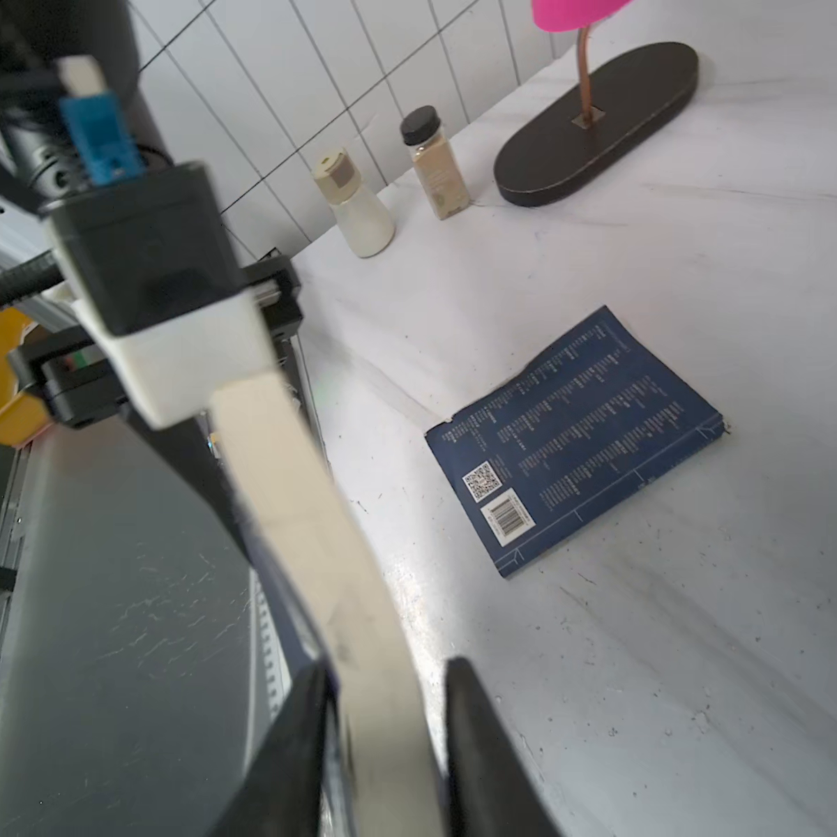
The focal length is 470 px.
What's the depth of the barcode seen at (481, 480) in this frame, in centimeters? 38.4 cm
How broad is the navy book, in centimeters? 12.6 cm
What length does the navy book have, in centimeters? 18.3 cm
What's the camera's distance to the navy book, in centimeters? 35.8 cm
